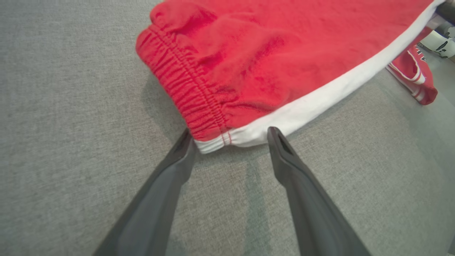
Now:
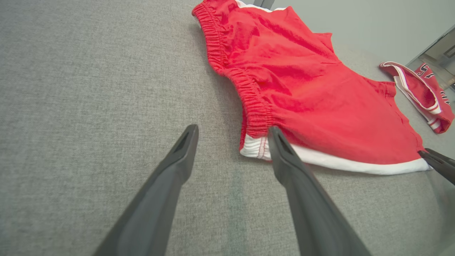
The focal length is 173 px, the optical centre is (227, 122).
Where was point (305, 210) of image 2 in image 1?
on the gripper
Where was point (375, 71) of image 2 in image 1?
hidden
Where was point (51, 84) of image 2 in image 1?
out of view
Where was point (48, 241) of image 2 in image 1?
out of view
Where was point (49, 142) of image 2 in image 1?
out of view
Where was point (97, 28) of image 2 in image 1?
out of view
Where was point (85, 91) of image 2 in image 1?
out of view
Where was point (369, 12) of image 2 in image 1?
out of view
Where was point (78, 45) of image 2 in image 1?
out of view
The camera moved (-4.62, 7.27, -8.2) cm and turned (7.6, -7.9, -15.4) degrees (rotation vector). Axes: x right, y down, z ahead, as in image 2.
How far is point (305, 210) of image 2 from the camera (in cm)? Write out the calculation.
Match in image 1: it moves with the camera, so can't triangulate
Depth ≈ 6.1 cm
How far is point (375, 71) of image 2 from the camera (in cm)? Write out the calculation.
Match in image 1: hidden, so can't triangulate
Depth ≈ 37.5 cm
